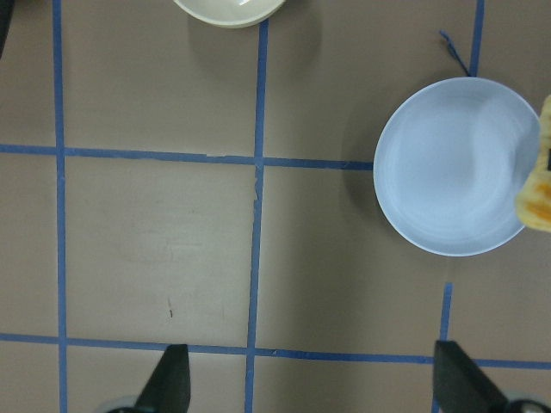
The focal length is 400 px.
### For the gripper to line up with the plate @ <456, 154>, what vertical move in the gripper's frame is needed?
Up: 85 millimeters

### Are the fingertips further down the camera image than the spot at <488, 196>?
Yes

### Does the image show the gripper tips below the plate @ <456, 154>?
Yes

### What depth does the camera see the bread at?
353 millimeters

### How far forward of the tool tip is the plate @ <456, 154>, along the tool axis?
330 millimeters

